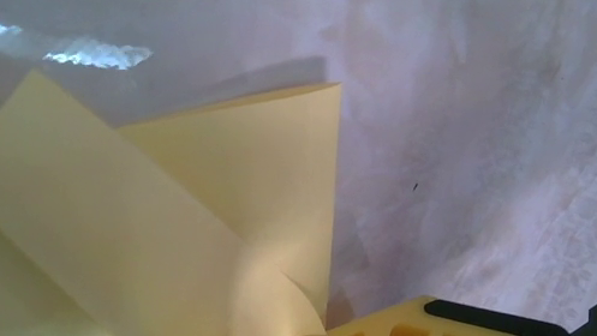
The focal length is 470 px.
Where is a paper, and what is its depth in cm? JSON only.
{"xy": [193, 299], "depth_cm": 9.7}
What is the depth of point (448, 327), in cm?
11.4
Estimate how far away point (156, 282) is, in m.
0.088
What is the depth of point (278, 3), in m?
0.090
